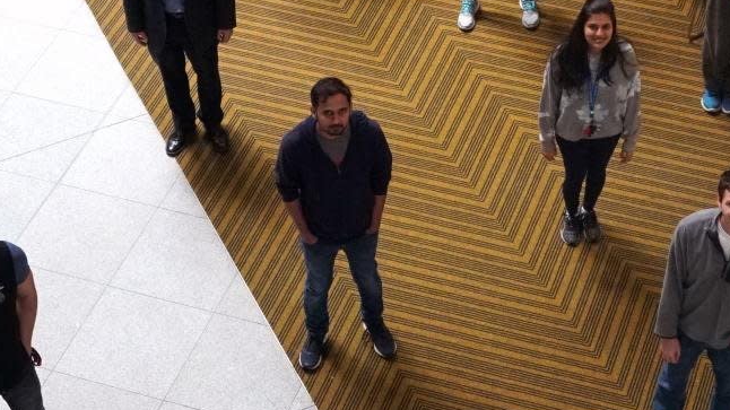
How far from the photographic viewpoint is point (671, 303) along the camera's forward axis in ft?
17.1

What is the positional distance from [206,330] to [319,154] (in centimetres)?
140

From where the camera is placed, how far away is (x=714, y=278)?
508cm

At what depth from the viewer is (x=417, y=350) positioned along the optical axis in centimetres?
637

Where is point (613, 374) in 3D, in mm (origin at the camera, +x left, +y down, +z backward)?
(-1029, 702, -6221)

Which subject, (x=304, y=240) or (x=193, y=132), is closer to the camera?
(x=304, y=240)

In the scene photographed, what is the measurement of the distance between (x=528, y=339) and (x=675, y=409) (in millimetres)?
825

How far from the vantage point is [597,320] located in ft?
21.1

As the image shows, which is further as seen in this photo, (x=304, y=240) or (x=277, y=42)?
(x=277, y=42)

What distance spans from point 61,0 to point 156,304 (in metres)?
2.30

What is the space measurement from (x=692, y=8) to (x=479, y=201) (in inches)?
73.1

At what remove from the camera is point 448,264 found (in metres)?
6.70

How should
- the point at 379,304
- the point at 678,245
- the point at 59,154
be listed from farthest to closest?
the point at 59,154 > the point at 379,304 > the point at 678,245

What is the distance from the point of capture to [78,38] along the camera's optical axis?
26.0 ft

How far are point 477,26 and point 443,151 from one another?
997mm

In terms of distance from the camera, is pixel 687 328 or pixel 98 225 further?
pixel 98 225

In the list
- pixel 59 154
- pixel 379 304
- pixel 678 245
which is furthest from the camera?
pixel 59 154

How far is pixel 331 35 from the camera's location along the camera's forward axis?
25.8 ft

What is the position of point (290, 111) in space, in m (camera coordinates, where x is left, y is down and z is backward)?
(0.36, -0.47, -7.46)

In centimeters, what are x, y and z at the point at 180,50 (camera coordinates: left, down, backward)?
(84, -70, -685)

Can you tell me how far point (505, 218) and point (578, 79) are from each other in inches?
45.3

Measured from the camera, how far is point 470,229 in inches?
270

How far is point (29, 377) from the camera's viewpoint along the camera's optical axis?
5372mm
